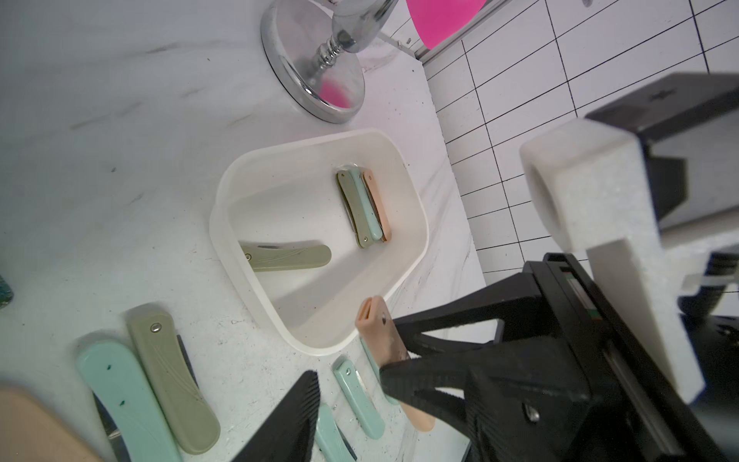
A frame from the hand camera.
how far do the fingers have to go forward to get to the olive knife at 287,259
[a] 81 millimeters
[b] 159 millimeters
[b]
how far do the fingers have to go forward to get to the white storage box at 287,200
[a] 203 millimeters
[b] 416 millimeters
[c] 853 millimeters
[a]
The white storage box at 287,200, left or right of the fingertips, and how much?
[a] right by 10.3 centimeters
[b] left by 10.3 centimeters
[b]
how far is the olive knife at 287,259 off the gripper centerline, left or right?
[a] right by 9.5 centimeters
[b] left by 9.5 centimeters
[b]
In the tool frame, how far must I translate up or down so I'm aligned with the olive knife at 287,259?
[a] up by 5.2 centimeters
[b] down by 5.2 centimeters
[b]
